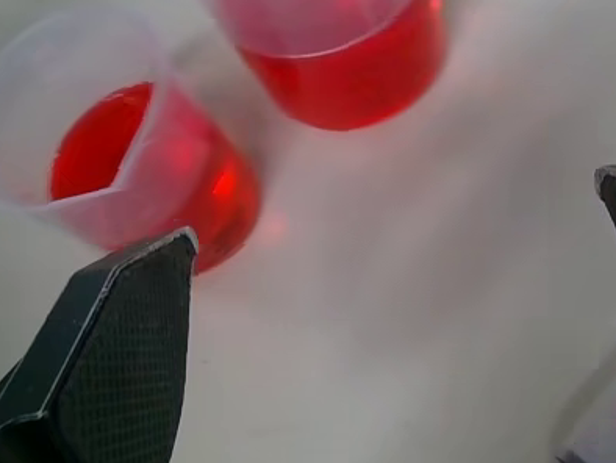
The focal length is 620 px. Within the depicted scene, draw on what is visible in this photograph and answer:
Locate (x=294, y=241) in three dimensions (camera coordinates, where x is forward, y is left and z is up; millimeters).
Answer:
(240, 5, -4)

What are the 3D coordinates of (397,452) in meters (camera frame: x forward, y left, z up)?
(0.199, -0.029, -0.070)

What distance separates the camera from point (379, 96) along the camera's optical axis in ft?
0.777

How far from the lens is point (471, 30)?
0.252 metres

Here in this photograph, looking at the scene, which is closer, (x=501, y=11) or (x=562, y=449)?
(x=562, y=449)

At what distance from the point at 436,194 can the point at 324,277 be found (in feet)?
0.171

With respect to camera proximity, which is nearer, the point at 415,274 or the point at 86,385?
the point at 86,385

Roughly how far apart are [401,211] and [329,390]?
6.9cm

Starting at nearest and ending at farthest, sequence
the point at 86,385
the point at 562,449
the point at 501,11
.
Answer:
the point at 86,385, the point at 562,449, the point at 501,11

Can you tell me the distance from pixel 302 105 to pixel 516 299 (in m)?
0.110

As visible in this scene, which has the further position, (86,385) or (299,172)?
(299,172)

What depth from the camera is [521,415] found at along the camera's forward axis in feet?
0.620

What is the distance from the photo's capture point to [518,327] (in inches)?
7.85

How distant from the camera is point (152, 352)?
8.3 cm

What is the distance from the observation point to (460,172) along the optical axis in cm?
23.0

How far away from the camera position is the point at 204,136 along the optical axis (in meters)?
0.212

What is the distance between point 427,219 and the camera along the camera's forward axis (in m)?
0.227

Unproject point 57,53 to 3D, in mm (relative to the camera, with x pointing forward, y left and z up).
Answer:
(225, 91, 65)

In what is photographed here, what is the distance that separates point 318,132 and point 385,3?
67 millimetres

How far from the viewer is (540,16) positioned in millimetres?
243

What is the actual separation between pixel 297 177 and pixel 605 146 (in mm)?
117

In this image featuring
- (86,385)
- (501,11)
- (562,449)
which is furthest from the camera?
(501,11)

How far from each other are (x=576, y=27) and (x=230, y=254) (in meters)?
0.164
